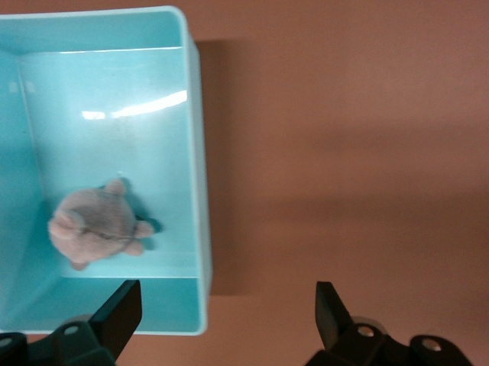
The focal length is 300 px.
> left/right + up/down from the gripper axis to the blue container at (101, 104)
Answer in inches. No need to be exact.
Move 7 inches left and 6 inches up.
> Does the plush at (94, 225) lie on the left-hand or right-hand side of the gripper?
Left for the plush at (94, 225).
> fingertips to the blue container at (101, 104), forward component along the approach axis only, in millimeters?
Something like 211 millimeters.
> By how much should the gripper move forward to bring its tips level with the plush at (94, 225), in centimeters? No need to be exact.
16 centimeters along the approach axis.
